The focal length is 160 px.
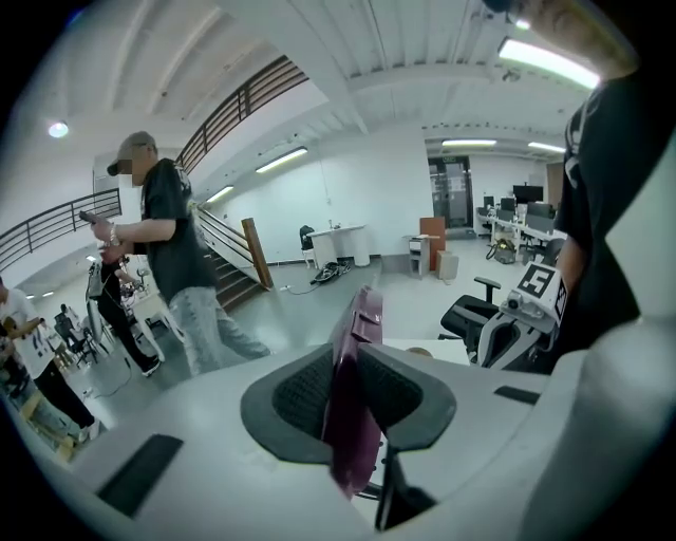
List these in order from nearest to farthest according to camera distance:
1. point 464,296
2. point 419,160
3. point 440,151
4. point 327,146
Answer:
point 464,296
point 419,160
point 327,146
point 440,151

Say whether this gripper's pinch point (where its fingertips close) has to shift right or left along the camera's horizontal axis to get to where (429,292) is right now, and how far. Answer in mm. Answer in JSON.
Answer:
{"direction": "right", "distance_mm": 1285}

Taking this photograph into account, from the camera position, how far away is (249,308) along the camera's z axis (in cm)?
215.8

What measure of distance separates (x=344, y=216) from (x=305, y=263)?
144.8cm

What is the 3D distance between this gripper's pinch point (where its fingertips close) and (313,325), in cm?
165.7

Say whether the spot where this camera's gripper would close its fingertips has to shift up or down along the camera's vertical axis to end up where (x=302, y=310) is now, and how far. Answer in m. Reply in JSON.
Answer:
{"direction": "down", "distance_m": 0.478}

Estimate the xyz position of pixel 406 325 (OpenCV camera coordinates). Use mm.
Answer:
(728, 658, 1680)

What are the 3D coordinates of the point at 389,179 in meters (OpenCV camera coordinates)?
(0.848, -1.606, 2.587)

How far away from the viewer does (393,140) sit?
2.28m

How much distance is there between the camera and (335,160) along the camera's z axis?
2717 mm

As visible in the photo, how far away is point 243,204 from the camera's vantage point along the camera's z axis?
3741 millimetres

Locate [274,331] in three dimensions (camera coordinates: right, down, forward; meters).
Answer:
(-0.759, 0.707, 1.633)

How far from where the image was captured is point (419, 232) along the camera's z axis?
2.77m

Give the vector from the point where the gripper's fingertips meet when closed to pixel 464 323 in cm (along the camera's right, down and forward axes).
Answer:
(87.2, 34.9, 83.9)

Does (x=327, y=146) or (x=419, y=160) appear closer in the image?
(x=419, y=160)

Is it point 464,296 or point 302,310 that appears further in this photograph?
point 302,310

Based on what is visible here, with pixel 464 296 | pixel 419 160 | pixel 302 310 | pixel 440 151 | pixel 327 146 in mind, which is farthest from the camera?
pixel 440 151

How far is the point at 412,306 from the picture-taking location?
1961 mm

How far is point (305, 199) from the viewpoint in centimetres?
319.6

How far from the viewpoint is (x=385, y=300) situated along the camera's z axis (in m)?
2.23

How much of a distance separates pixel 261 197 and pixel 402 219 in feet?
10.86

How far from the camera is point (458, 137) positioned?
228.7cm

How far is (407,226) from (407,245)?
36.9 cm

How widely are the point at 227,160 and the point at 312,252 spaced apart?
2.31 m

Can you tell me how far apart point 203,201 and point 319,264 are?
4.15m

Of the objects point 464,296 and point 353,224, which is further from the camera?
point 353,224

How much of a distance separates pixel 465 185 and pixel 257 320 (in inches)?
244.69
